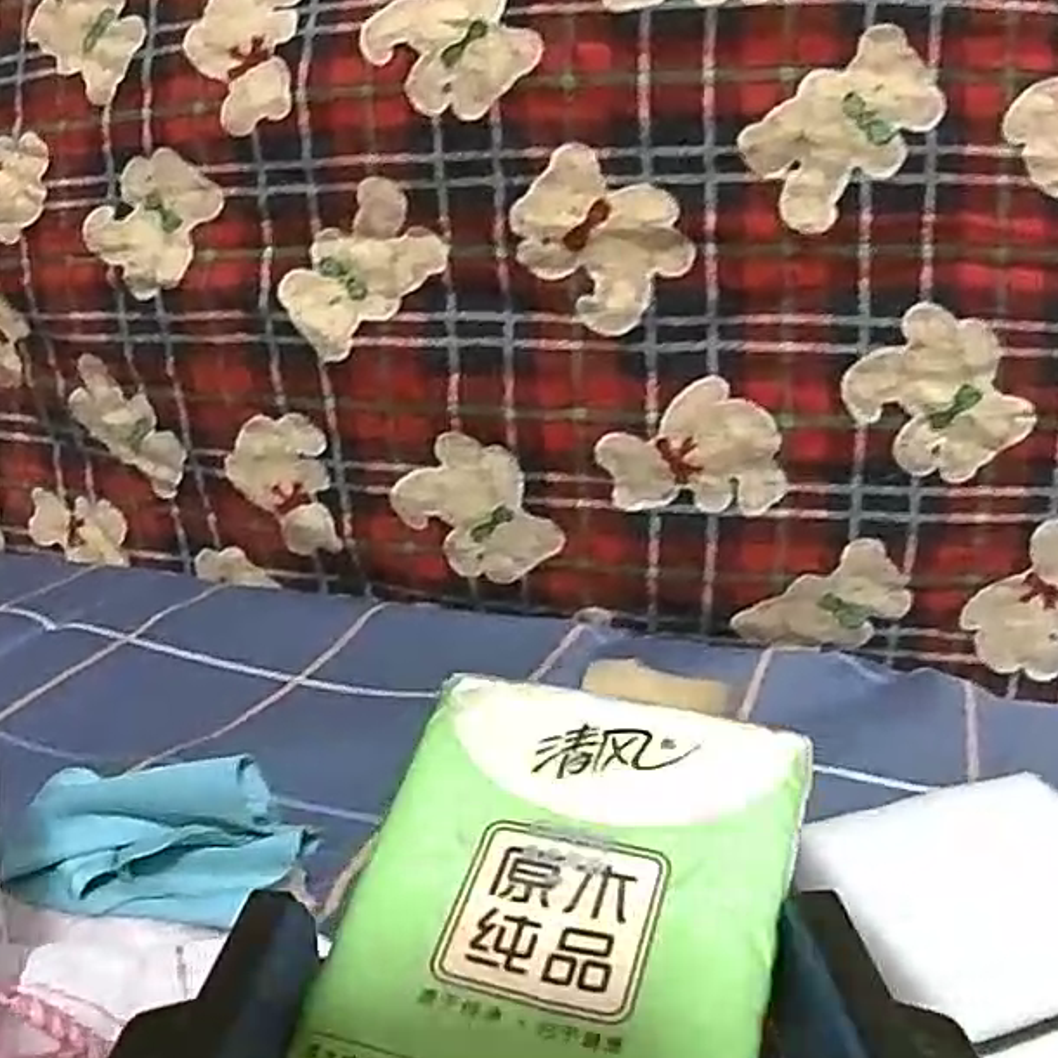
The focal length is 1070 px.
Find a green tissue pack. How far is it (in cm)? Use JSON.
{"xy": [528, 1038], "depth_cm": 10.2}
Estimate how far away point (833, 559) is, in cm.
42.6
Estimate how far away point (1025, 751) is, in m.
0.378
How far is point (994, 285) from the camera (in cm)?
36.2
